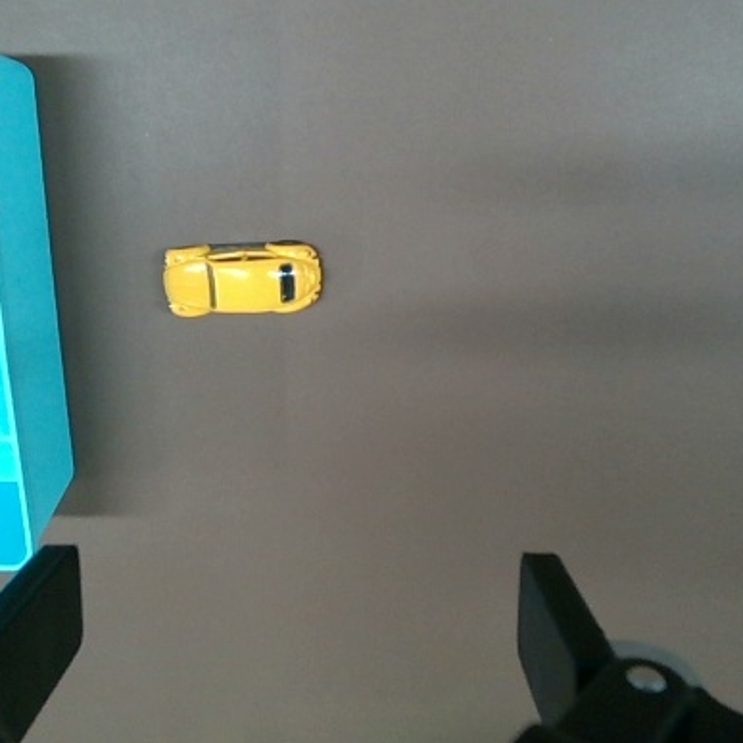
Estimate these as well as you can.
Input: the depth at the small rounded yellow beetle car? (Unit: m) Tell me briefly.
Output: Somewhere near 0.483m.
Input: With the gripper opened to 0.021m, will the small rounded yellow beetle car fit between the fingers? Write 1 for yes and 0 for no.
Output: 0
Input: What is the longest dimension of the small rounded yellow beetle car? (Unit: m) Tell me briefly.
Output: 0.105m end to end.
